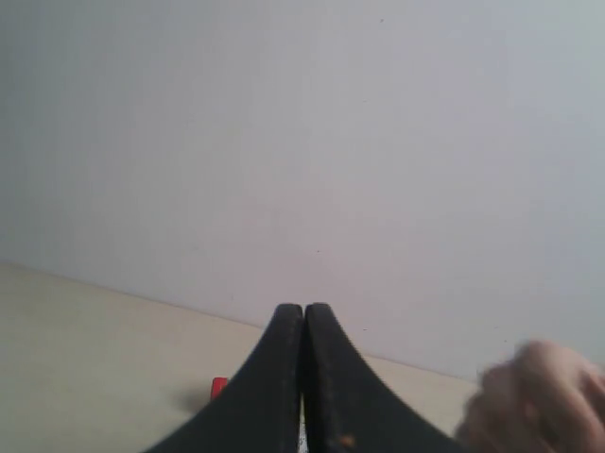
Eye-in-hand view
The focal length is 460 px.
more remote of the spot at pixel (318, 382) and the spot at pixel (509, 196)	the spot at pixel (509, 196)
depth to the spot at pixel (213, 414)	7 centimeters
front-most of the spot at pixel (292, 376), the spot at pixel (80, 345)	the spot at pixel (292, 376)
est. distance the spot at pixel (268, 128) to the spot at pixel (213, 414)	72 centimeters
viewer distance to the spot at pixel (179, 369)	71 centimeters
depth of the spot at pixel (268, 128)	77 centimeters
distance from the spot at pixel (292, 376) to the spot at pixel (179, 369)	69 centimeters
